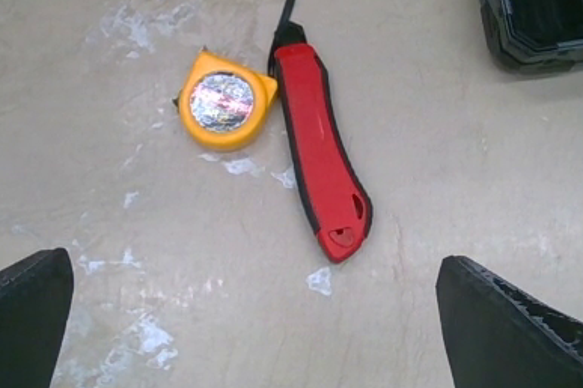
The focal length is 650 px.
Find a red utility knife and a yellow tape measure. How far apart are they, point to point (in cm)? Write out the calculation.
Red utility knife: at (336, 200), depth: about 39.8 cm
Yellow tape measure: at (226, 95), depth: about 41.4 cm
Difference in the image plane: about 9.5 cm
Depth difference = 41.4 - 39.8 = 1.6 cm
Distance = sqrt(difference in the image plane^2 + depth difference^2) = sqrt(9.5^2 + 1.6^2) = 9.6 cm
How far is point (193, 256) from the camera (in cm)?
41.5
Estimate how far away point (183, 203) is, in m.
0.42
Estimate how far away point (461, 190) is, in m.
0.42
